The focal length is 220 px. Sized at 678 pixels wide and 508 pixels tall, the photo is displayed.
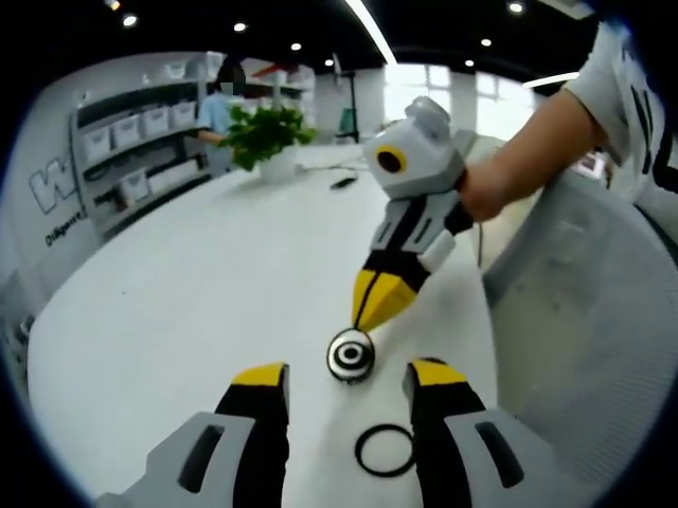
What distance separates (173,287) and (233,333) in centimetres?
17.8

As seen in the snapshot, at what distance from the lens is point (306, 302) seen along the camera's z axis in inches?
10.29

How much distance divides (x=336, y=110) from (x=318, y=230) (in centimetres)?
441.5

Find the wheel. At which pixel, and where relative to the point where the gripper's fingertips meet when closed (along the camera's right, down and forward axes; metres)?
(350, 357), offset (0.001, 0.024, 0.062)

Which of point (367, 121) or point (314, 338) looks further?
point (367, 121)

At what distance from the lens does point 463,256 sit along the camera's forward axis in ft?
1.05

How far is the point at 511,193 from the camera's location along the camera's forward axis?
18.6 centimetres

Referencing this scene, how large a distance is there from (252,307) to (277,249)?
0.443 feet

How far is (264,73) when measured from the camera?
7.973 ft

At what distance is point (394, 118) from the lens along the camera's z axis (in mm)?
3884

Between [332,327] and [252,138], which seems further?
[252,138]

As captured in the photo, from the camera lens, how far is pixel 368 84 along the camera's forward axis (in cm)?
368.7

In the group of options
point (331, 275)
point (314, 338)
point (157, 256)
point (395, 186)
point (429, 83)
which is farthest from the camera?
point (429, 83)

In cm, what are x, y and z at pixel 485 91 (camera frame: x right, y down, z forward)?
(281.1, -336.4, 288.0)

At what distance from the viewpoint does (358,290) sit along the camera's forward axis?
183 mm

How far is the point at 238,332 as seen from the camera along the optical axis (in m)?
0.22

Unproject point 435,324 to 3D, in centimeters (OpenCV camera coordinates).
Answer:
(9.7, 7.0, 22.1)

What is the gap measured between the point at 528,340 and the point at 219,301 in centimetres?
38.6
